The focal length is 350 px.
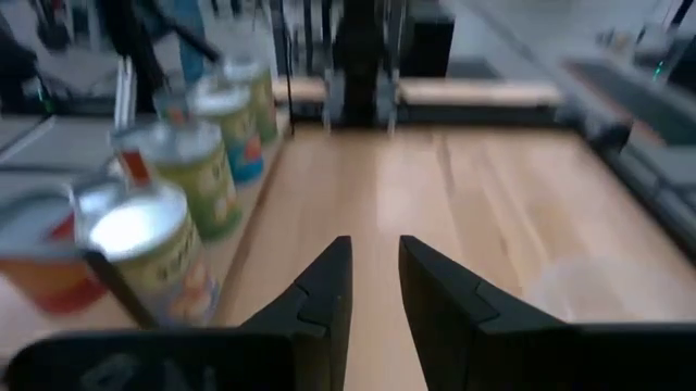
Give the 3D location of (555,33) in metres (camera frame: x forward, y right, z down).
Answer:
(3.540, 2.092, -1.635)

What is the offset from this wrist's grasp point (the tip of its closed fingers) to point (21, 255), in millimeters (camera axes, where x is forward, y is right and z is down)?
(121, -224, 21)

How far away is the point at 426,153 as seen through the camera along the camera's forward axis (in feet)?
1.78

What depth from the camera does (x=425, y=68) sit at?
83.72 inches

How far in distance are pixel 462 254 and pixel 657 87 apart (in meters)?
3.23

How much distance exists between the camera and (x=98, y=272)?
0.547 ft

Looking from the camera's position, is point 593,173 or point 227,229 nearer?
point 227,229

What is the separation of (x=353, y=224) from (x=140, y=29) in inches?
16.93

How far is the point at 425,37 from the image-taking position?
2.00 metres

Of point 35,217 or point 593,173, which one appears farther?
point 593,173

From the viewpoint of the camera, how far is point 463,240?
0.41m

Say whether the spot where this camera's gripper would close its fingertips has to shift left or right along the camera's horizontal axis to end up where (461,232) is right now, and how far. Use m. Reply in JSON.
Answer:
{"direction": "right", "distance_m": 0.123}

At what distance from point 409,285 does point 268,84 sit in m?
0.40

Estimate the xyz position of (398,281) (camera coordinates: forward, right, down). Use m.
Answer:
(0.362, 0.052, 0.088)

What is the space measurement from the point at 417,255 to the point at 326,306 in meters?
0.03

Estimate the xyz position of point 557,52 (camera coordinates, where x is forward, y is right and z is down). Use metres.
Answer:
(3.152, 1.881, -1.280)

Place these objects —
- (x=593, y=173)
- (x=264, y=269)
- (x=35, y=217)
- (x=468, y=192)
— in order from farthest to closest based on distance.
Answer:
1. (x=593, y=173)
2. (x=468, y=192)
3. (x=264, y=269)
4. (x=35, y=217)

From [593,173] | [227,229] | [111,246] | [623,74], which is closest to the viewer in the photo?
[111,246]

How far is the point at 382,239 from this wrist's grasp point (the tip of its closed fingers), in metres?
0.30

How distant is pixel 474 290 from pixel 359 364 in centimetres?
26.0

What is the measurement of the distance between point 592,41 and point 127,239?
4.26 meters

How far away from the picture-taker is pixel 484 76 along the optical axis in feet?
8.92

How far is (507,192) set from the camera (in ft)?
1.54

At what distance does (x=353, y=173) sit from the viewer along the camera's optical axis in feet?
1.65

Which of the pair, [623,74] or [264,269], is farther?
[623,74]

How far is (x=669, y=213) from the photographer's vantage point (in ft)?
1.37

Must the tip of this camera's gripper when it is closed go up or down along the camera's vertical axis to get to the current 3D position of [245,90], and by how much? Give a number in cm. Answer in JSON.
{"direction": "up", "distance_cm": 13.2}
